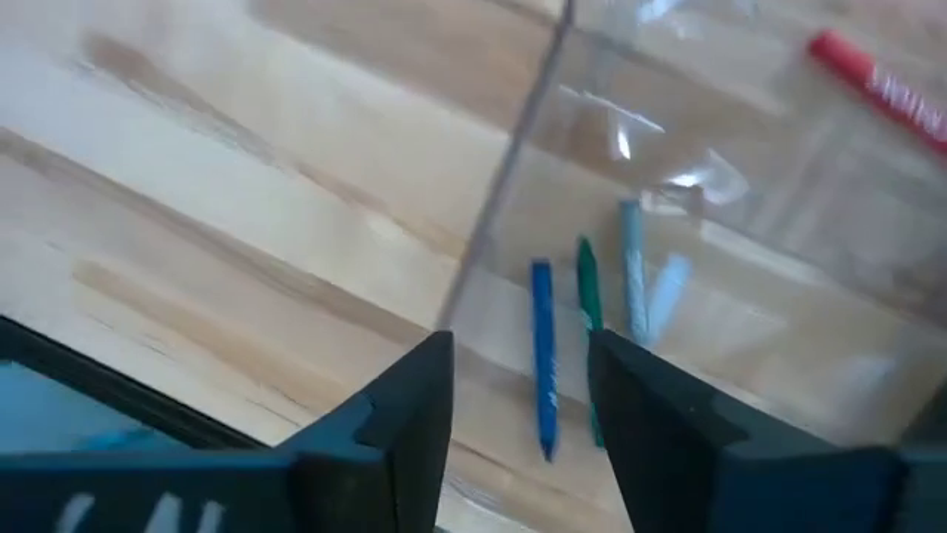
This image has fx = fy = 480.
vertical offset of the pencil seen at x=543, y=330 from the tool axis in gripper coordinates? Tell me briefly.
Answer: It's 38 mm down in the gripper's frame.
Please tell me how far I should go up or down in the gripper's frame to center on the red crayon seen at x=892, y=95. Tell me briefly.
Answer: You'd move 54 mm up.
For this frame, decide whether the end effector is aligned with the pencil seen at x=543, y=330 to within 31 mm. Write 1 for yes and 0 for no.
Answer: 0
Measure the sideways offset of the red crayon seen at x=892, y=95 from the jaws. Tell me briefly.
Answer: From here, 128 mm to the right.
